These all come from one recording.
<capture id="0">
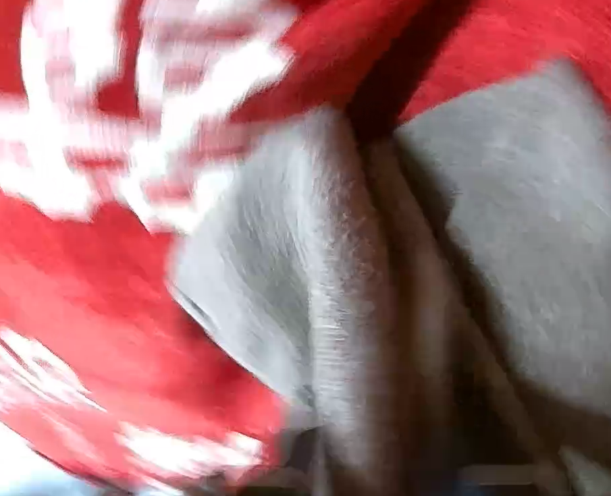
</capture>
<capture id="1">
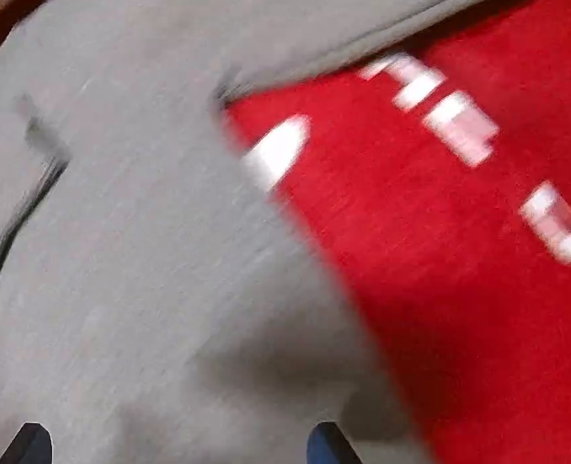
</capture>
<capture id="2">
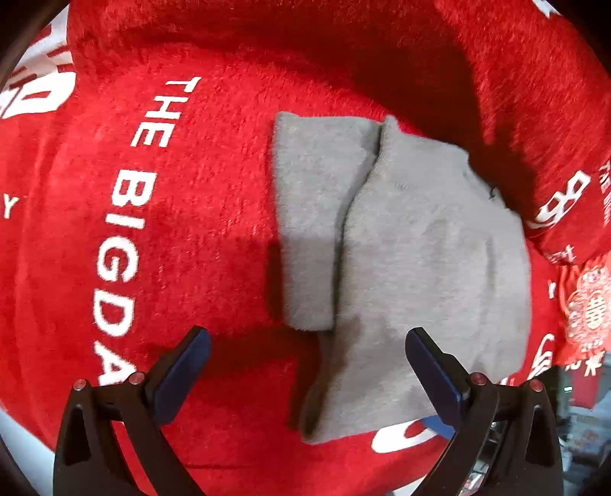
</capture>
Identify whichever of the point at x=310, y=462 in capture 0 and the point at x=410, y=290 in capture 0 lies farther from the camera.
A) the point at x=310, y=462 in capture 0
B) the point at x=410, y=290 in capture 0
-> B) the point at x=410, y=290 in capture 0
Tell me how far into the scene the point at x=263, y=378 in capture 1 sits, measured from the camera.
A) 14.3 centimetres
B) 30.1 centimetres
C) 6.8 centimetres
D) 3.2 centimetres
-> A) 14.3 centimetres
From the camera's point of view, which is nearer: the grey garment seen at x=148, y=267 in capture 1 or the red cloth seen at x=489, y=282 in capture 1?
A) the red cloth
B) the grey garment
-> A) the red cloth
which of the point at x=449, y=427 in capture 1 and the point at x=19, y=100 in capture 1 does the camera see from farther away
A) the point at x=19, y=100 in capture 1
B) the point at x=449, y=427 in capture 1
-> A) the point at x=19, y=100 in capture 1
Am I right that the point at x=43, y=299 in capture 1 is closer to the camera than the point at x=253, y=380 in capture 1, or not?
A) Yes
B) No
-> B) No
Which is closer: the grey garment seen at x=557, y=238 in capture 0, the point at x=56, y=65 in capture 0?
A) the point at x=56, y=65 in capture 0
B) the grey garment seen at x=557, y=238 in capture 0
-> B) the grey garment seen at x=557, y=238 in capture 0
